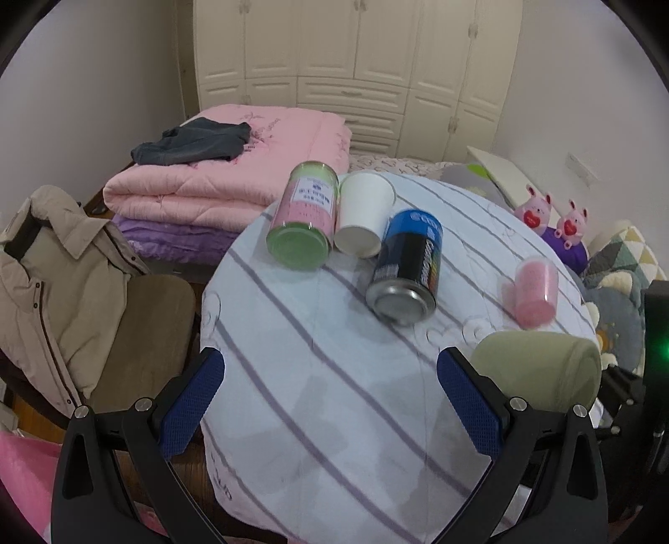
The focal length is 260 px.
| measured depth of the black-and-blue can | 20.1cm |
| the white paper cup aperture needed | 5.5cm |
| the white paper cup camera depth | 27.5cm |
